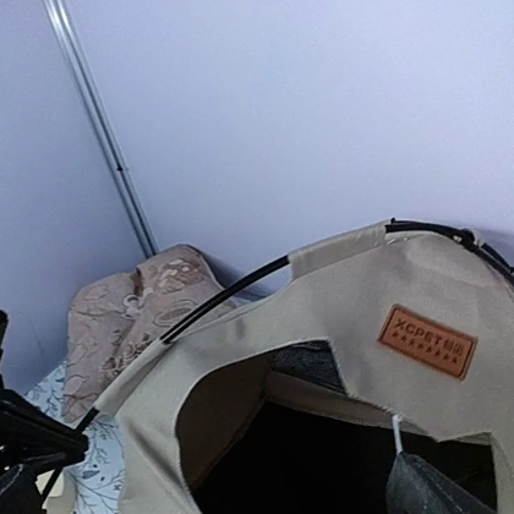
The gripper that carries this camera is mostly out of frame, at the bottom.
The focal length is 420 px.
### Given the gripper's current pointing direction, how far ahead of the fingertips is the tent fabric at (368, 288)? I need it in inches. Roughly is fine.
7 in

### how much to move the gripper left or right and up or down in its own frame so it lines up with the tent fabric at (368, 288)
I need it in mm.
right 108 mm, down 36 mm

